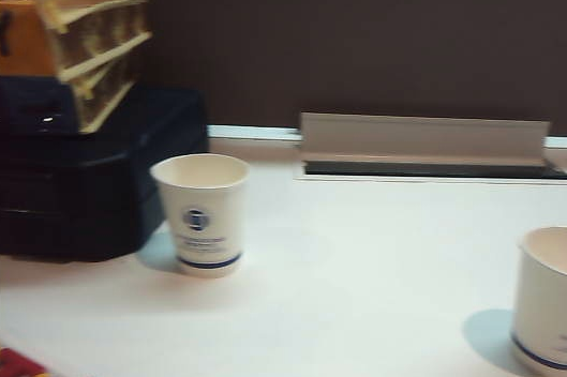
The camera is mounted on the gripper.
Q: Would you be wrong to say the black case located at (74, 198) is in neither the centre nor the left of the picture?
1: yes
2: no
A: 1: yes
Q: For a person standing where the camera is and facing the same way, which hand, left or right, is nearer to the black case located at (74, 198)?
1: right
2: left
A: 2: left
